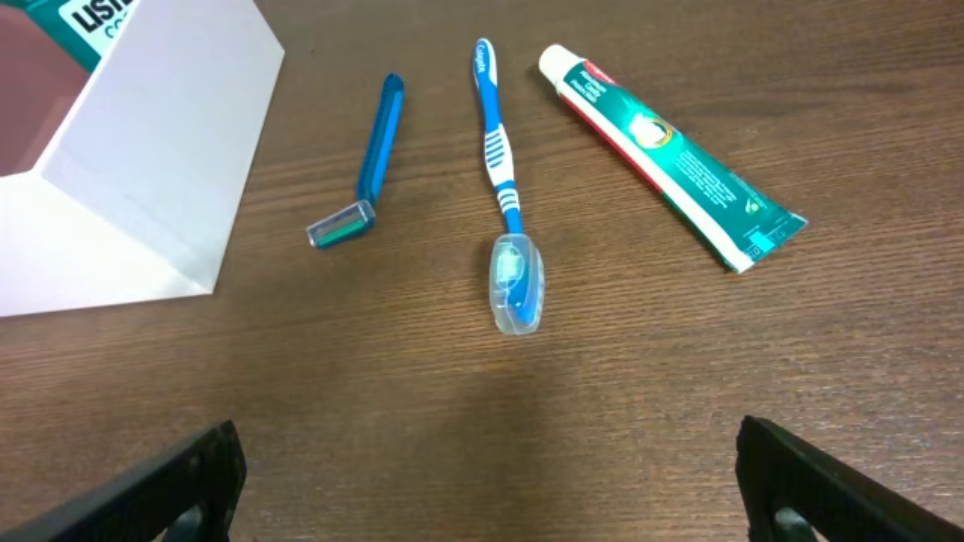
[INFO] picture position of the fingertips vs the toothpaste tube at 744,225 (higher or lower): lower
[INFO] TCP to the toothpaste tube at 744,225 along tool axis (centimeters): 11.0
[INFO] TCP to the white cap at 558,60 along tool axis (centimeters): 19.3
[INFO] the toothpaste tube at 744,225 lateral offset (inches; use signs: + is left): -4.1
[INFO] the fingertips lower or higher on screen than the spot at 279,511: higher
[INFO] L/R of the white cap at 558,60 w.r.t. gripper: right
